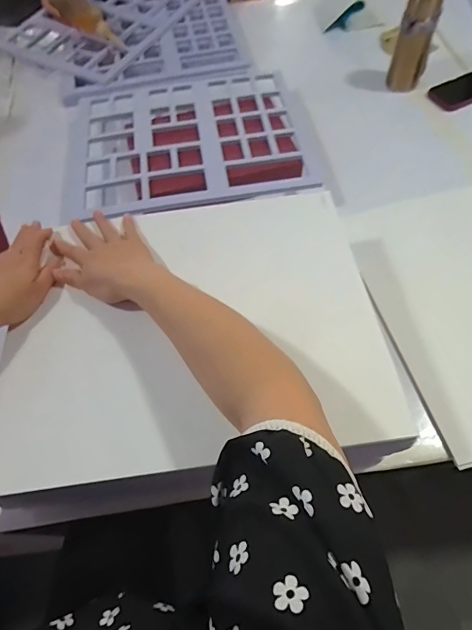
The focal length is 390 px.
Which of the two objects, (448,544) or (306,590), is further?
(448,544)

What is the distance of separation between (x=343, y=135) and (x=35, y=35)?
32.00 inches

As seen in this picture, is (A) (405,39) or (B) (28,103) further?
(B) (28,103)

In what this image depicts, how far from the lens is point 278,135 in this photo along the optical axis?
742 millimetres

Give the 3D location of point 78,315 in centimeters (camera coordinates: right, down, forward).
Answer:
(-18.8, 0.1, 47.3)

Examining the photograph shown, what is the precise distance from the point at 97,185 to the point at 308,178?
37.5cm

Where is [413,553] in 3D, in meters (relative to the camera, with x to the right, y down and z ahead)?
(0.469, 0.629, 1.044)

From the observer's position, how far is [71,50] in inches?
38.95

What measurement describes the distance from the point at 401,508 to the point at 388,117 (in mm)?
1014

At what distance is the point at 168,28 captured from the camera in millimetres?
1020

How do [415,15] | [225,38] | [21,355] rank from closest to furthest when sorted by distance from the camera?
[21,355] → [415,15] → [225,38]

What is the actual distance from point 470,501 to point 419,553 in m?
0.193

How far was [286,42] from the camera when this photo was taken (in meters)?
1.183

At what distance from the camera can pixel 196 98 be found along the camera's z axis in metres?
0.809

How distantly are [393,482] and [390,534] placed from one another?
0.443ft

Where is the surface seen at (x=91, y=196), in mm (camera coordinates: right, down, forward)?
(-258, -212, 706)

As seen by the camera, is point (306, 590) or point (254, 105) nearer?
point (306, 590)

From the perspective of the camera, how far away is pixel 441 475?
110.5 cm

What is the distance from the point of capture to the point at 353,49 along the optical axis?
1024mm

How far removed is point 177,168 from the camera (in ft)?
2.311

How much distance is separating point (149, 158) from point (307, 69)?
675 mm

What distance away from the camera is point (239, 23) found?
1.159 m

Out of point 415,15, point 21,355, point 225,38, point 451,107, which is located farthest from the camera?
point 225,38
